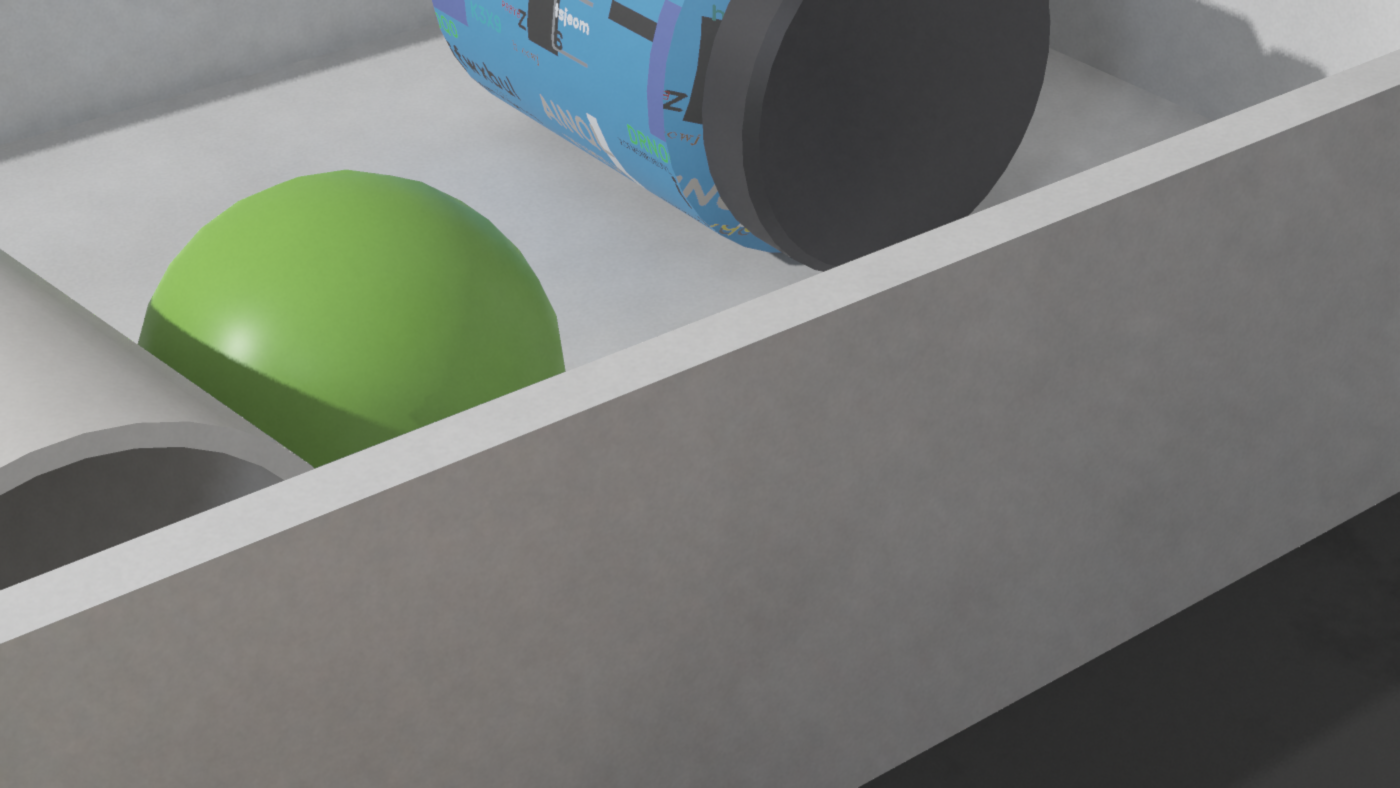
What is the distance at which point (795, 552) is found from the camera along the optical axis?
0.847 feet

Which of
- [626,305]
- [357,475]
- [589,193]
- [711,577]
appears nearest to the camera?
[357,475]

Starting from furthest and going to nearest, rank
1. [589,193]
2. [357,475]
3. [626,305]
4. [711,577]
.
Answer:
[589,193]
[626,305]
[711,577]
[357,475]

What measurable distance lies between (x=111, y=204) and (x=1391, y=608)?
9.89 inches

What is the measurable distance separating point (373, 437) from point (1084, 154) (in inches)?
8.07

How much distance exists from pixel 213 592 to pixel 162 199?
0.234m

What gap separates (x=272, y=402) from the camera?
0.280m

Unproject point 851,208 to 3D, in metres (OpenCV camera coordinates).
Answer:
(0.026, -0.032, 0.378)

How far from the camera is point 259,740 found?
8.62 inches

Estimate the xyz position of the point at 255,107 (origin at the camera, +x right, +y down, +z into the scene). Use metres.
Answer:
(-0.095, -0.061, 0.463)

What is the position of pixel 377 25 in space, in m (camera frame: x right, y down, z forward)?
(-0.073, -0.083, 0.491)

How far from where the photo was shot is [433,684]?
231 mm

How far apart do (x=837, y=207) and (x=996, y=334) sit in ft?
0.379

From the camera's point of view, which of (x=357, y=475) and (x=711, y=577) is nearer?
(x=357, y=475)

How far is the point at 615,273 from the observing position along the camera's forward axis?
0.399 m

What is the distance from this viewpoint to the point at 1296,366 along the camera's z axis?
0.308 metres

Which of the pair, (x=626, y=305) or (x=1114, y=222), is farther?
(x=626, y=305)

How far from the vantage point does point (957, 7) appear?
372 millimetres

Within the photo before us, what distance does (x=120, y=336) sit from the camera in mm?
263

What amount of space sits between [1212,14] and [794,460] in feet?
0.753

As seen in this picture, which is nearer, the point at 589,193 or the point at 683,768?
the point at 683,768

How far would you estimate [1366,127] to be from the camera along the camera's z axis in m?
0.293

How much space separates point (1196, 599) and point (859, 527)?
79 mm
